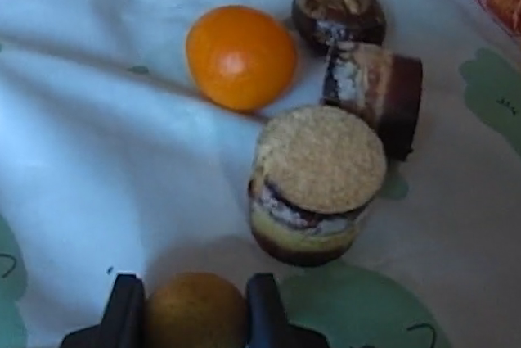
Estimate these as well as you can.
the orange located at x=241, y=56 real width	0.03 metres.
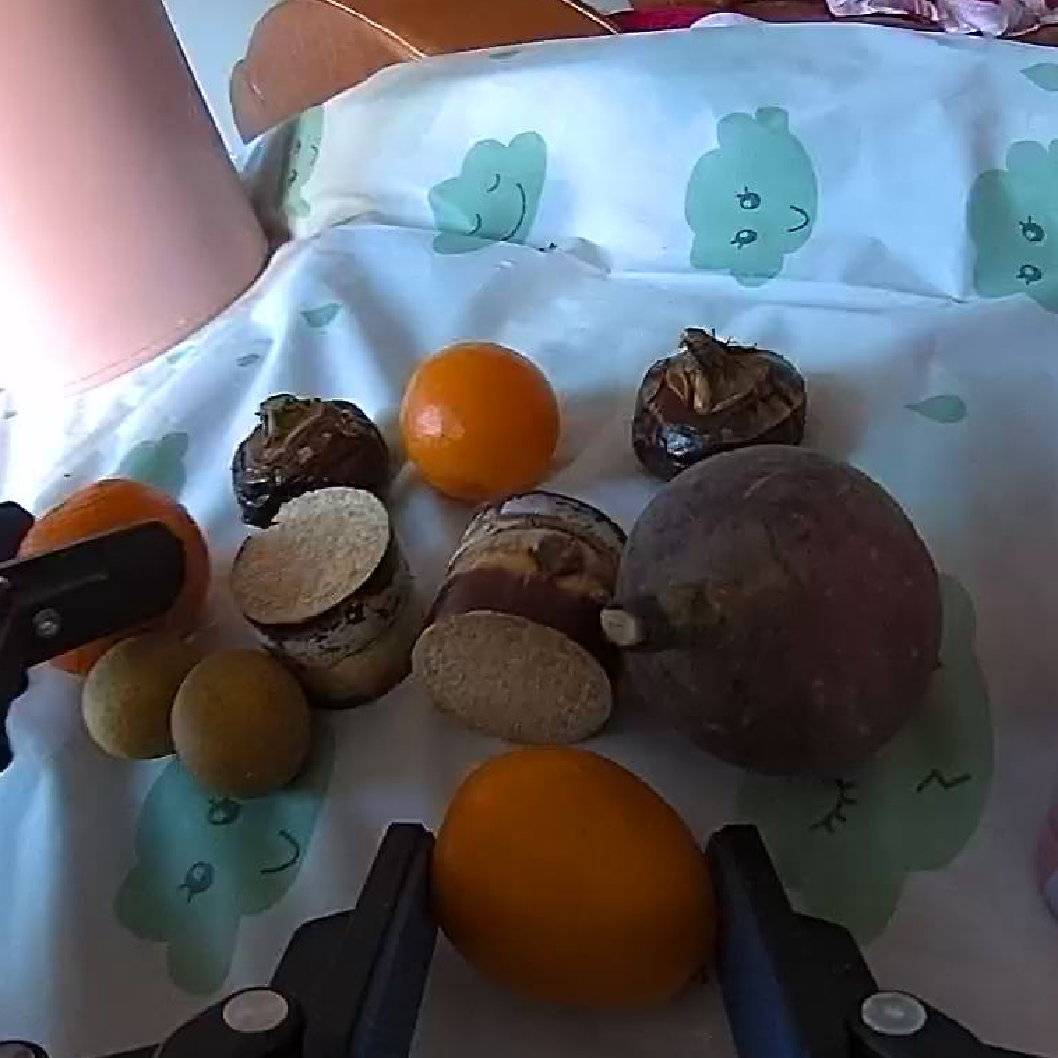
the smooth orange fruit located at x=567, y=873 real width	0.04 metres.
